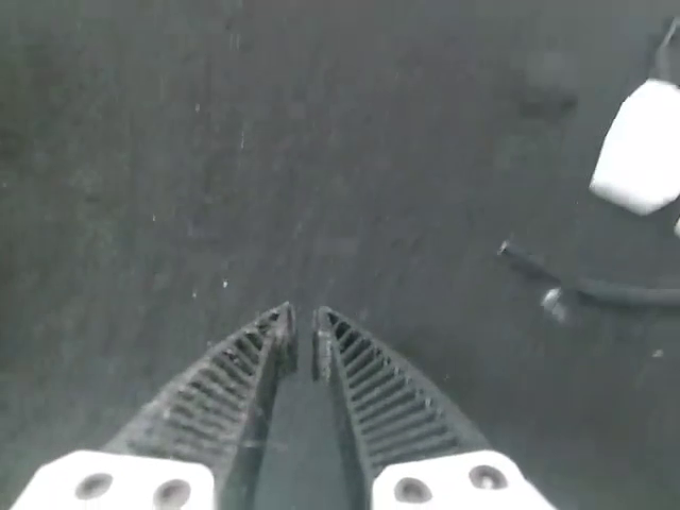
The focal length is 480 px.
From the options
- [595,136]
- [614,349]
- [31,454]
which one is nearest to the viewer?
[31,454]

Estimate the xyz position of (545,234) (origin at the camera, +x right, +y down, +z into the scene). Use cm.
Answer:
(9.0, -0.6, 20.5)

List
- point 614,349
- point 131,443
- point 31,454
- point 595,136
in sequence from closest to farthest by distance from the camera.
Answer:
1. point 131,443
2. point 31,454
3. point 614,349
4. point 595,136

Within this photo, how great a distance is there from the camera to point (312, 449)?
0.557ft

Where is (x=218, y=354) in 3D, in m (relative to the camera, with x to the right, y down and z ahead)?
(-0.025, 0.023, 0.106)

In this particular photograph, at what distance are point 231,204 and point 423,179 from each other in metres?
0.081

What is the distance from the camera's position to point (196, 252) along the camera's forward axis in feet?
0.604

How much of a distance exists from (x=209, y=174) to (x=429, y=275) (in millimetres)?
97

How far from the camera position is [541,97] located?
225 mm

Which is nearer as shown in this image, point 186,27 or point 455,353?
point 455,353

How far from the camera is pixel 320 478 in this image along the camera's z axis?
0.167m

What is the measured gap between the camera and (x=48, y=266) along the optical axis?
6.93 inches

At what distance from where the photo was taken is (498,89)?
0.732ft

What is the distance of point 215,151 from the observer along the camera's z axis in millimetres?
197

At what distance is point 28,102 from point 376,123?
0.141 m

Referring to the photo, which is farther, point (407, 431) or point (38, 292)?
point (38, 292)

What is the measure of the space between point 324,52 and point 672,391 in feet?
0.665

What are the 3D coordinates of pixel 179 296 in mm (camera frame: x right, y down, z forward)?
(-57, 18, 179)

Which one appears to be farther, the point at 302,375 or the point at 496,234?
the point at 496,234

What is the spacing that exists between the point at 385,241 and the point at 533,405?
0.277 ft

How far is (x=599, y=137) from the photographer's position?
0.223 metres

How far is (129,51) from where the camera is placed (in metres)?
0.204

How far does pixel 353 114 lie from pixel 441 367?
112mm
